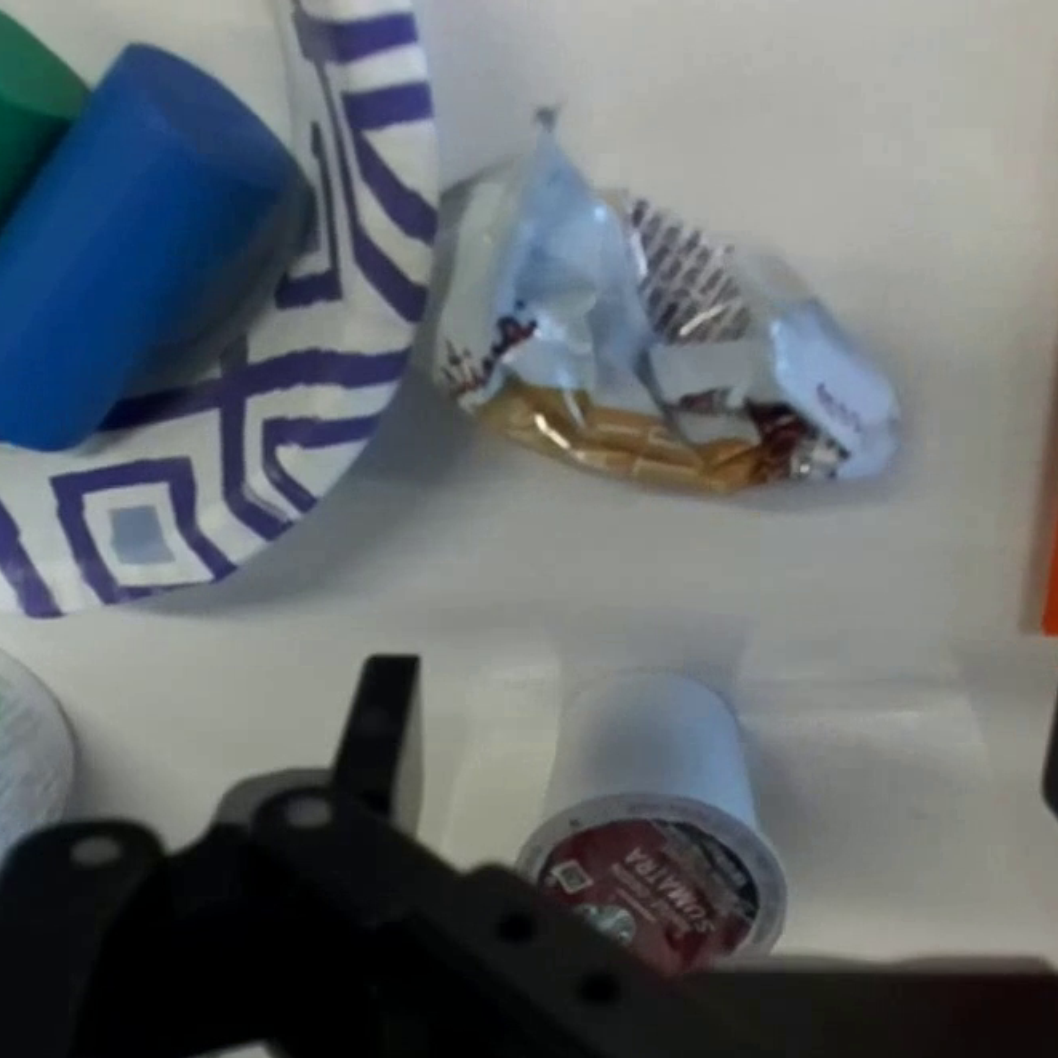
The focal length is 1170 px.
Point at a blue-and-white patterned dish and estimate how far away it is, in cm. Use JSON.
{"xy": [167, 537], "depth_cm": 19.1}
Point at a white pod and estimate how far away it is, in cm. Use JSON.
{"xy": [655, 801], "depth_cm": 19.8}
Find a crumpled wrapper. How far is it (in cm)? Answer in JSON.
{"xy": [663, 338], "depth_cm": 18.3}
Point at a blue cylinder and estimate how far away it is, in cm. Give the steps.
Pixel: (120, 239)
Endpoints: (10, 442), (240, 102)
Apparent size = sqrt((240 - 10)**2 + (442 - 102)**2) = 410 px
Physical size ~ 6.6 cm
Depth = focal length * physical size / apparent size = 1170 * 6.6 / 410 = 18.8 cm
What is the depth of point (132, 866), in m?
0.105
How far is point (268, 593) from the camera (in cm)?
23.8
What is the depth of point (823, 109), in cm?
17.8
